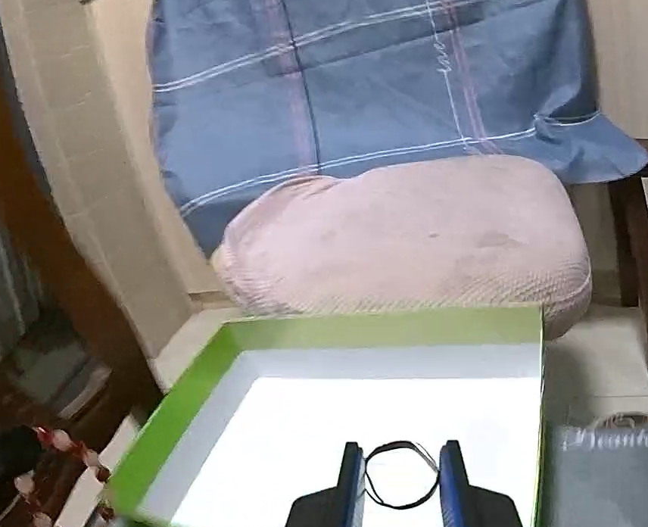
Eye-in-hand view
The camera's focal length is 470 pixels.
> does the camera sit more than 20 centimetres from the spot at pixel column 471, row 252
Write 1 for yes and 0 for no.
1
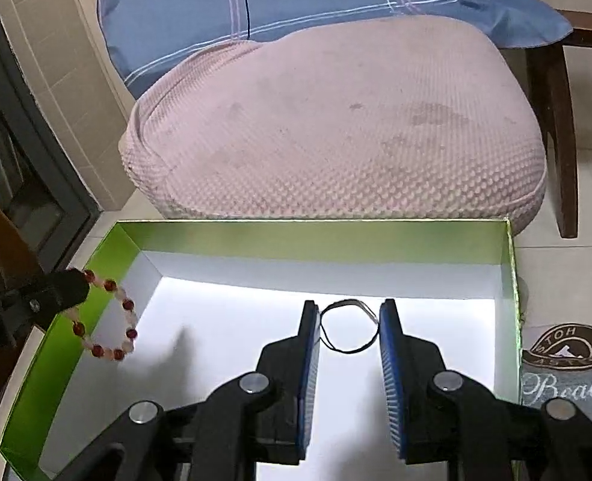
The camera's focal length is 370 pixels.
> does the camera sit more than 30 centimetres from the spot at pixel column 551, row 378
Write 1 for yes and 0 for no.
0
